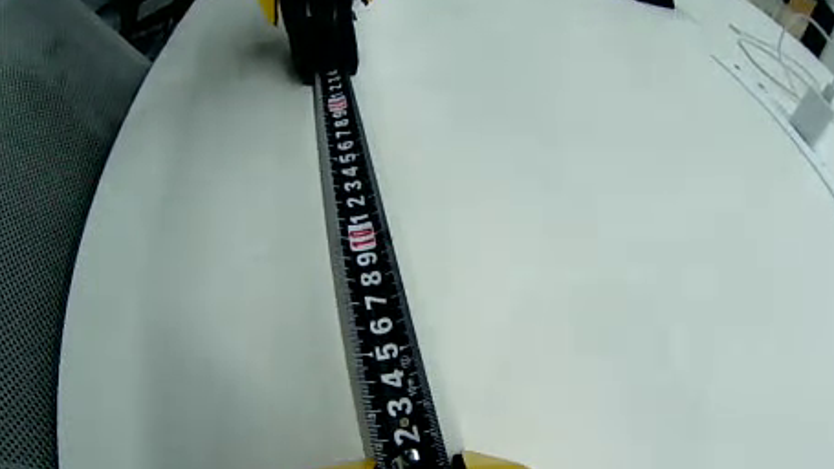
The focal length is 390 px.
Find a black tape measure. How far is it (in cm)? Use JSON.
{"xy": [389, 385], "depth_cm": 12.8}
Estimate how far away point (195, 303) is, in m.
0.163
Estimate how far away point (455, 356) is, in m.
0.146
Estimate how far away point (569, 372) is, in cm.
14.0
